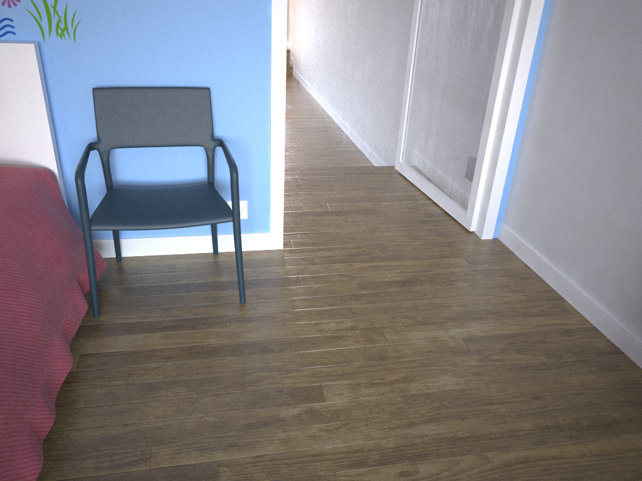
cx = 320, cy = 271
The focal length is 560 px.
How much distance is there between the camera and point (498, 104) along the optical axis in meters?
2.33

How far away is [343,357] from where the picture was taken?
1.73m

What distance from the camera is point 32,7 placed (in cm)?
178

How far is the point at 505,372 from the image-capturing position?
5.61 feet

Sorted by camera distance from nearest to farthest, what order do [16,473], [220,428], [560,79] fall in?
[16,473] < [220,428] < [560,79]

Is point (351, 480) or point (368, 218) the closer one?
point (351, 480)

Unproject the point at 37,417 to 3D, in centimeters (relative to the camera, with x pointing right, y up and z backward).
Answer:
(-65, -33, -127)

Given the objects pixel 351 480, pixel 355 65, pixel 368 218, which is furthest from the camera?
pixel 355 65

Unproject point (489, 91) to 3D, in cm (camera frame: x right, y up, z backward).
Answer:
(72, 77, -238)

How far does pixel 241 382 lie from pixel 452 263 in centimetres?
113

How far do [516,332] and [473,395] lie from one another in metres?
0.40

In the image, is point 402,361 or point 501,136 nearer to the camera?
point 402,361

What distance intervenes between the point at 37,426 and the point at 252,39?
1.42 meters

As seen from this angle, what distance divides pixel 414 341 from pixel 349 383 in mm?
315

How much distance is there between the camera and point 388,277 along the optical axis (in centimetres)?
220

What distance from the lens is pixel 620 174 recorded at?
5.94 ft

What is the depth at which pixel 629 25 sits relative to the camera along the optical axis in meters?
1.74

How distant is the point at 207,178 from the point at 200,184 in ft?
0.13

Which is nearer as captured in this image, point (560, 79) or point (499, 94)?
point (560, 79)

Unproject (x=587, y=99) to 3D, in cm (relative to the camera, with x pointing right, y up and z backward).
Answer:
(93, 60, -195)

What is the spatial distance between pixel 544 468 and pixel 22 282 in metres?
1.39

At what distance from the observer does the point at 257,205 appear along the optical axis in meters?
2.26

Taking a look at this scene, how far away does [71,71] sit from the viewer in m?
1.89
